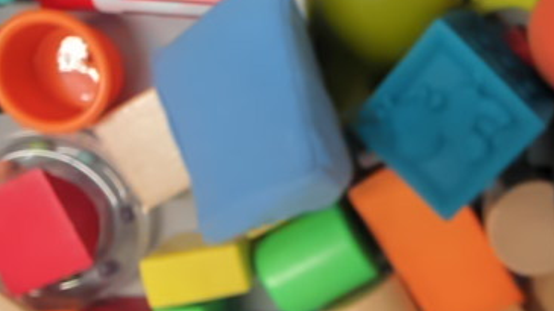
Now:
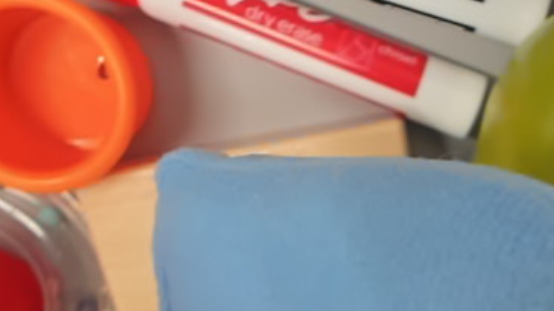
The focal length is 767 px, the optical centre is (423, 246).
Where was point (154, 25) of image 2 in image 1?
[108, 18]
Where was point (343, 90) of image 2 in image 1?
hidden
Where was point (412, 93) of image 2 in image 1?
out of view
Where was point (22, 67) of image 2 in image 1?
[42, 70]
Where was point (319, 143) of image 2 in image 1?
hidden
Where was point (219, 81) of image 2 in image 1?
[158, 41]
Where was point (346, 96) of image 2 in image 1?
hidden
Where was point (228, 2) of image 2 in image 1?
out of view
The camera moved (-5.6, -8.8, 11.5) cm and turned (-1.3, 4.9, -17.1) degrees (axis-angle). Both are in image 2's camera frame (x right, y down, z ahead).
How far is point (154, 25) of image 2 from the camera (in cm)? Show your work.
In image 1: (108, 18)
Lens distortion: small
Without the rotation = (108, 18) rotated by (1.3, -4.9, 17.1) degrees = (115, -106)
Disparity in y = -106 - 25 = -131 px
Pixels from centre = -106 - 246 = -352 px
Depth = (focal length · move down - pixels from centre · move ahead) / disparity = (767 · (-8.8) - (-352) · 11.5) / (-131) = (-6749.6 - (-4048)) / (-131) = -2701.6 / (-131) = 20.6 cm
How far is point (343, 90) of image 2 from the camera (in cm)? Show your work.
In image 1: hidden, so can't triangulate
Estimated depth ≈ 21.2 cm
